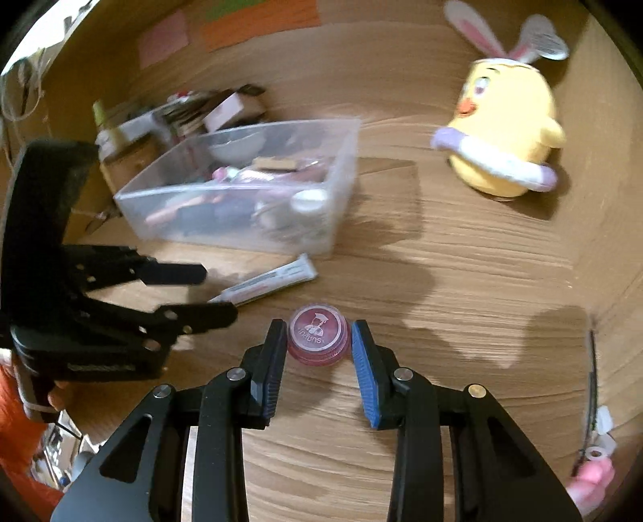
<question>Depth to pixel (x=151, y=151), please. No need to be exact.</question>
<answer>Pixel (x=151, y=151) sits 28 cm from the camera.</answer>
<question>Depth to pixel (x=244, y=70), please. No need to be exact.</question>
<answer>Pixel (x=244, y=70) sits 30 cm from the camera.</answer>
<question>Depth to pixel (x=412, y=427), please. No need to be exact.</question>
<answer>Pixel (x=412, y=427) sits 5 cm from the camera.</answer>
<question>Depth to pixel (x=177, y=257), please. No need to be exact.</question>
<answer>Pixel (x=177, y=257) sits 24 cm from the camera.</answer>
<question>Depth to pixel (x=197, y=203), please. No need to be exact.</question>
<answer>Pixel (x=197, y=203) sits 19 cm from the camera.</answer>
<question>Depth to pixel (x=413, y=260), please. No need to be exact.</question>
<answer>Pixel (x=413, y=260) sits 19 cm from the camera.</answer>
